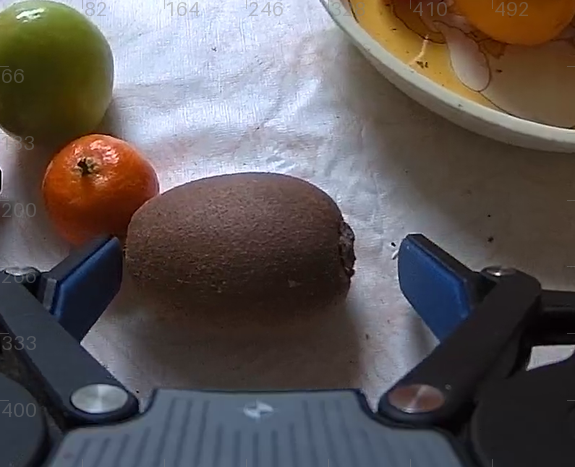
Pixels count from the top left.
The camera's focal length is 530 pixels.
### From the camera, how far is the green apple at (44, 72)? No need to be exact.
16 centimetres, roughly.

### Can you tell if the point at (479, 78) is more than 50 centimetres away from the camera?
Nope

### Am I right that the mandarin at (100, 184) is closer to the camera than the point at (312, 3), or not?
Yep

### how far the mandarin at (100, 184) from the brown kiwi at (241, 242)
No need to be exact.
I'd say 5 centimetres.

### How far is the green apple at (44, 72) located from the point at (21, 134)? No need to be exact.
That's roughly 3 centimetres.

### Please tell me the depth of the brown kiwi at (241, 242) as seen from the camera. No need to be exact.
14 centimetres from the camera.

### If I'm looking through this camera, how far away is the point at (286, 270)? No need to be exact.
Roughly 14 centimetres from the viewpoint.

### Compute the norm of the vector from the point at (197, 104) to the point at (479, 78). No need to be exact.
They're about 11 centimetres apart.

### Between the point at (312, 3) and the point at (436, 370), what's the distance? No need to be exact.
19 centimetres or so.

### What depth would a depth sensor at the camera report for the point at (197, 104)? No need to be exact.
Roughly 20 centimetres.

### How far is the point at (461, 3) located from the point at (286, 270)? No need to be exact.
Roughly 13 centimetres in a straight line.

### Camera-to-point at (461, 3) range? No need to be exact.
Roughly 19 centimetres.

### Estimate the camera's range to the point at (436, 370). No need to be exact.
It's 7 centimetres away.

